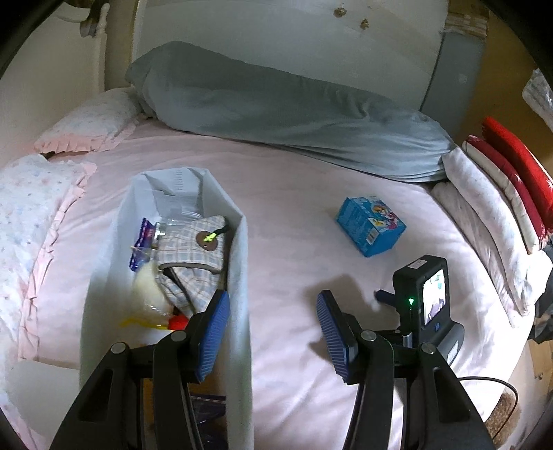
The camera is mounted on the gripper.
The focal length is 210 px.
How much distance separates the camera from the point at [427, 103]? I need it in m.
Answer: 0.990 meters.
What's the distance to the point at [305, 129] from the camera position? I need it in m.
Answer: 0.530 meters.
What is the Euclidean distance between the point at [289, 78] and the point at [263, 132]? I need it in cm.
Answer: 39.5 centimeters.
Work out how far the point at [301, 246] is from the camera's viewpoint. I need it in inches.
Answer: 13.2 inches.
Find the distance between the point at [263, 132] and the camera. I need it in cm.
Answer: 54.3 centimeters.
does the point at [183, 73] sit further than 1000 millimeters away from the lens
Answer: No.
